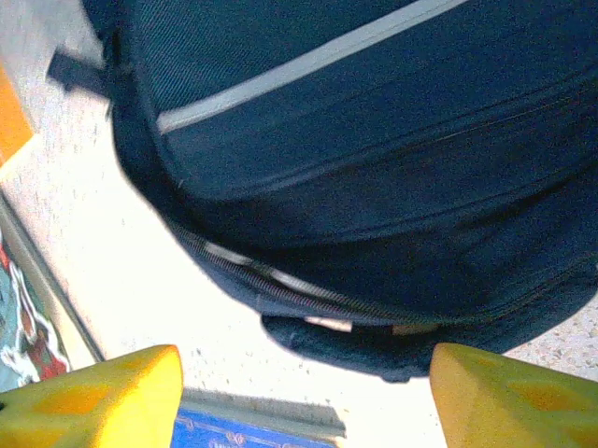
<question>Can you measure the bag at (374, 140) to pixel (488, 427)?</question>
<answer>Close to 115 millimetres.</answer>
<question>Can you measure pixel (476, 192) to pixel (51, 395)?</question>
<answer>Close to 156 millimetres.</answer>
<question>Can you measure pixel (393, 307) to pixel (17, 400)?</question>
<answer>Close to 124 millimetres.</answer>
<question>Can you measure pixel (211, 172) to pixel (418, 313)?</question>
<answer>Close to 121 millimetres.</answer>
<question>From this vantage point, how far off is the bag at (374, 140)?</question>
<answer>Around 154 millimetres.</answer>
